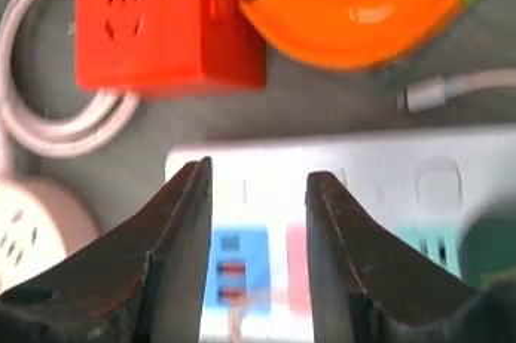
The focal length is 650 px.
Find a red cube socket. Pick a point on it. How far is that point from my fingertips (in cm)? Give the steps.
Where the fingertips would meet: at (256, 183), depth ≈ 14.9 cm
Red cube socket: at (167, 42), depth ≈ 24.3 cm
Ahead = object depth - fingertip depth = 24.3 - 14.9 = 9.4 cm
Right of the fingertips ≈ -3.6 cm
Down from the fingertips ≈ -4.3 cm
Straight-line distance = √(ahead² + right² + down²) = √(9.4² + (-3.6)² + (-4.3)²) = 10.9 cm
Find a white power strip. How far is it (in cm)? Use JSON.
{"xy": [426, 178], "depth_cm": 23.0}
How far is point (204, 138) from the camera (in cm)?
30.2
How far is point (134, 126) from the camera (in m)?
0.319
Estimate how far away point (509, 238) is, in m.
0.163
